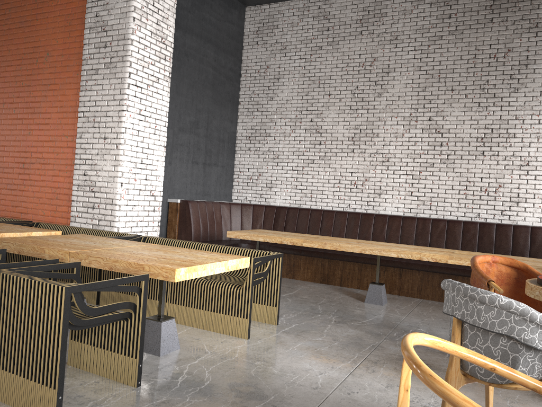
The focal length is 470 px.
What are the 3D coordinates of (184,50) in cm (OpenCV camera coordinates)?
(-141, -233, 763)

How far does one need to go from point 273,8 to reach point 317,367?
727 centimetres

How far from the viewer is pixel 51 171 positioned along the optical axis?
641 centimetres

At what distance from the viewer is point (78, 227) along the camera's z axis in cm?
597

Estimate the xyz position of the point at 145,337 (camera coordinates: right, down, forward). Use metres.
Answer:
(-0.98, 1.12, 3.67)

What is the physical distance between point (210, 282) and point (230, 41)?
19.0 feet

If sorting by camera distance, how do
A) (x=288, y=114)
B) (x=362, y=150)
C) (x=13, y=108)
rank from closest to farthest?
(x=13, y=108) < (x=362, y=150) < (x=288, y=114)

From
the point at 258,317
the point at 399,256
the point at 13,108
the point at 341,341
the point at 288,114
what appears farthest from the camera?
the point at 288,114

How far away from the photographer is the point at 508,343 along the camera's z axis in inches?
87.0

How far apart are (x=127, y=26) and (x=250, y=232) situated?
10.4 ft

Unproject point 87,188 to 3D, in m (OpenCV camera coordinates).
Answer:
(-2.36, -0.06, 6.04)

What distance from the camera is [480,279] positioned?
3.73m

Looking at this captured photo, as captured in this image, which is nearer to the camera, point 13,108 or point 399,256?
point 399,256

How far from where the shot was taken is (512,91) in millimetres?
7096

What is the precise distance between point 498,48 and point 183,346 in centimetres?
641

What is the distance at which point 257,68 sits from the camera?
29.8 feet

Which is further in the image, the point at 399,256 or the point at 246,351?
the point at 399,256

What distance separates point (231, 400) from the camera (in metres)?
2.91

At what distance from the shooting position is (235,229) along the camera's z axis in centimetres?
820

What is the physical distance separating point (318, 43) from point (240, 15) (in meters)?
1.72

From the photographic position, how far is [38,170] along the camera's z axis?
6520 millimetres

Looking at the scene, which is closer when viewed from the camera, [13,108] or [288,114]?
[13,108]

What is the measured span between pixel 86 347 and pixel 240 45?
283 inches
